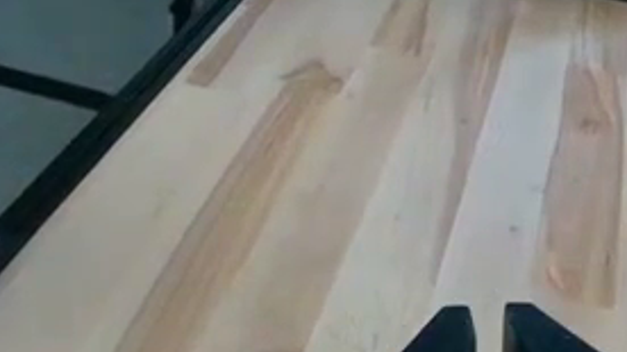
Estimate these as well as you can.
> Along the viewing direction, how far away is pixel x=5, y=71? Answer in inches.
approximately 75.9 inches
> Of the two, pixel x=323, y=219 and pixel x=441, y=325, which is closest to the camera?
pixel x=441, y=325
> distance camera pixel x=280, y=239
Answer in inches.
approximately 14.6 inches
